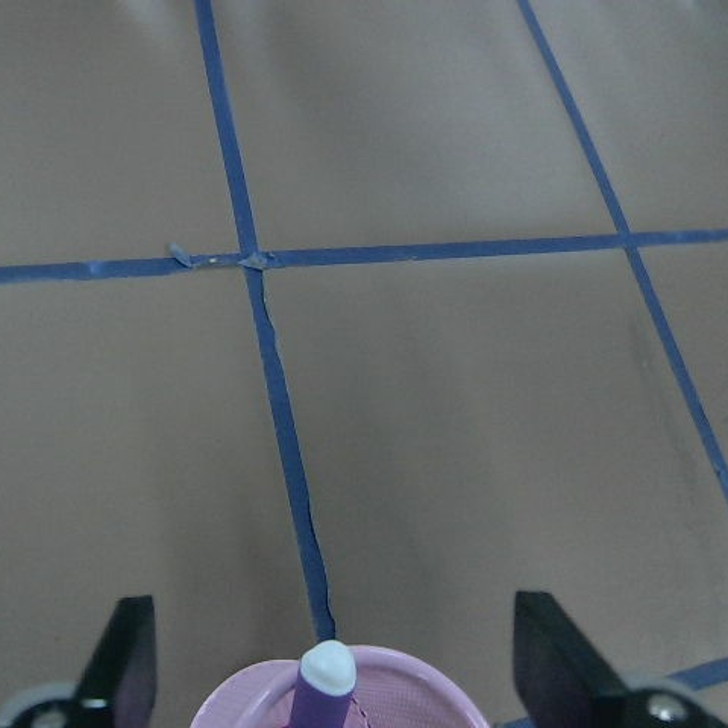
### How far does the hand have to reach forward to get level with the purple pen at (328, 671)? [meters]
About 0.03 meters

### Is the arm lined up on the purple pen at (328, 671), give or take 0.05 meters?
Yes

